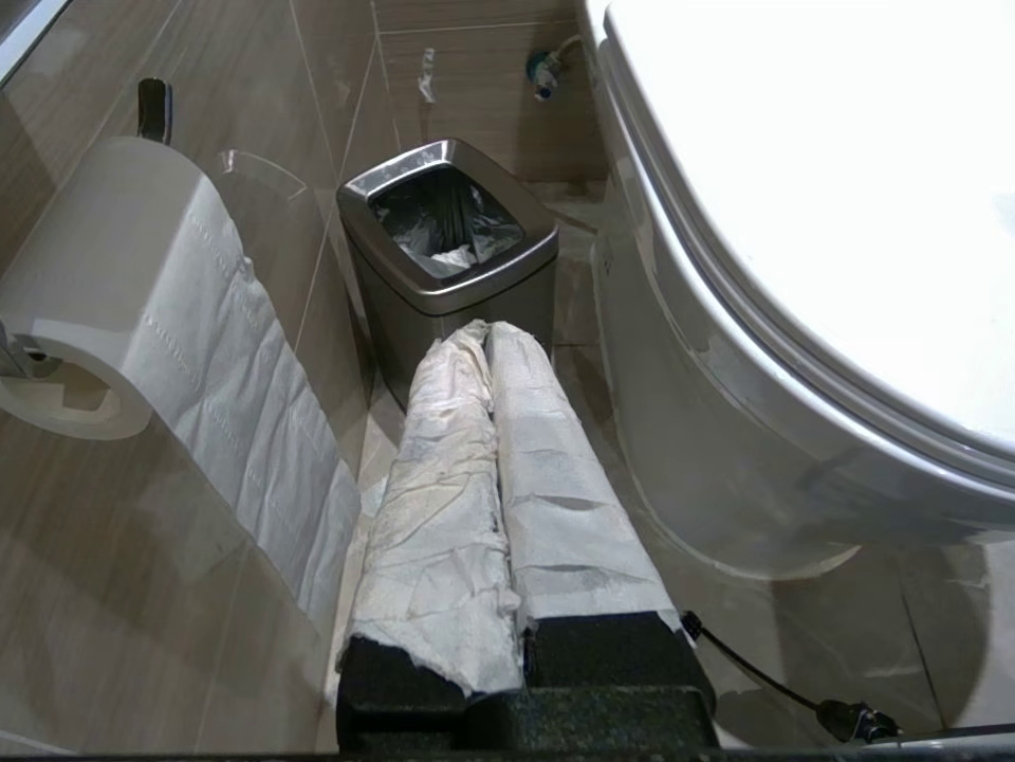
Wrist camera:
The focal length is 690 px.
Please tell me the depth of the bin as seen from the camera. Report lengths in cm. ~80.1 cm
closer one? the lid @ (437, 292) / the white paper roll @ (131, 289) the white paper roll
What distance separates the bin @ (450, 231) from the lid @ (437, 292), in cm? ~19.0 cm
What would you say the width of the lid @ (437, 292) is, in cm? ~18.0 cm
